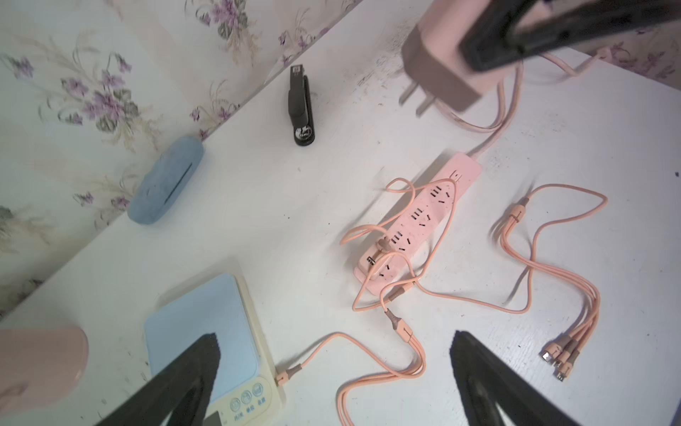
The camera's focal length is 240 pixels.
What's the minimum gripper opening that fits around the blue case at (165,180) (meters)?
Roughly 0.060 metres.
Taking depth into account, what's the distance between the pink power strip at (423,221) and the blue case at (165,180) (meters)?
roughly 0.404 metres
How far is the blue case at (165,180) from where the picture was taken (meters)?
0.387 metres or so.
Nearer to camera: the pink power strip at (423,221), or the black stapler at (302,111)?
The pink power strip sits closer.
